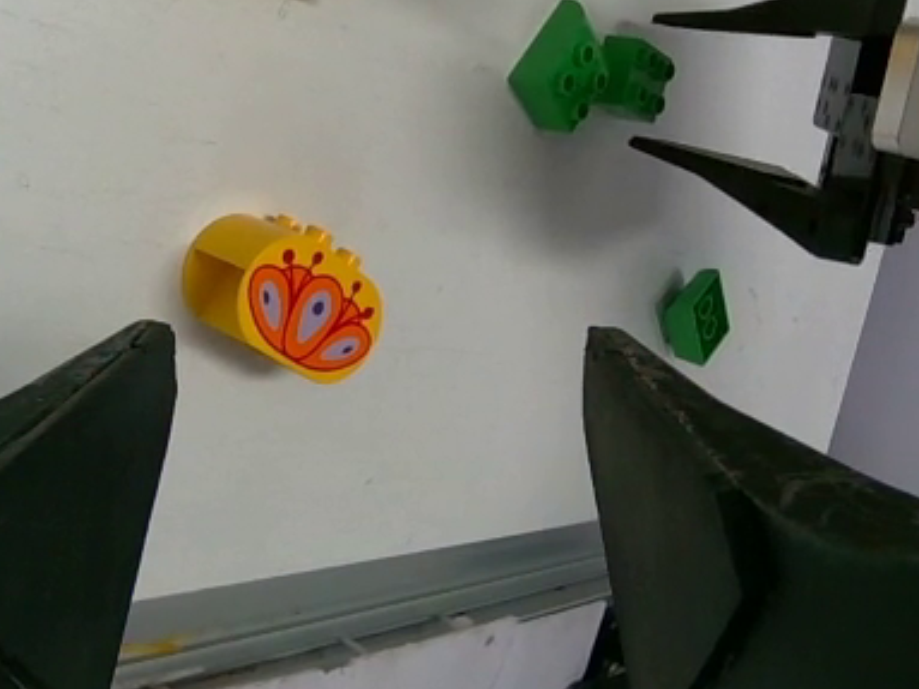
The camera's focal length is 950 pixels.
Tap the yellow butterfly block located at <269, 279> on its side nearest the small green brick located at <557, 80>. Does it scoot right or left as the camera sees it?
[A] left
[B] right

[A]

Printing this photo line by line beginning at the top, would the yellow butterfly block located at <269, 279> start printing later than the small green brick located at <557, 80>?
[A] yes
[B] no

[A]

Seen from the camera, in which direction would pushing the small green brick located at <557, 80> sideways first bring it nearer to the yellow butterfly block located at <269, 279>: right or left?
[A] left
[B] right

[A]

